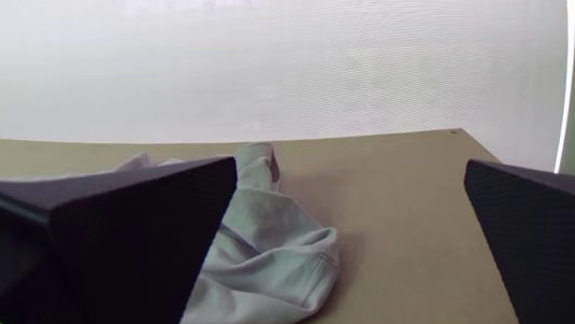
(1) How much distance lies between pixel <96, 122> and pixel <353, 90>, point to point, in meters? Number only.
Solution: 0.458
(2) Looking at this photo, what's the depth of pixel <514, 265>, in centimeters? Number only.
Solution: 7.7
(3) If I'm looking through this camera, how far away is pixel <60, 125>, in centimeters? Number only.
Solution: 61.5
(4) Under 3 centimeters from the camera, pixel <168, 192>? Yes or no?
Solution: no
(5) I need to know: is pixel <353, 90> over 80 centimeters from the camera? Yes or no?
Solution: no
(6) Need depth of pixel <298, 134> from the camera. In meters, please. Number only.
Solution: 0.593
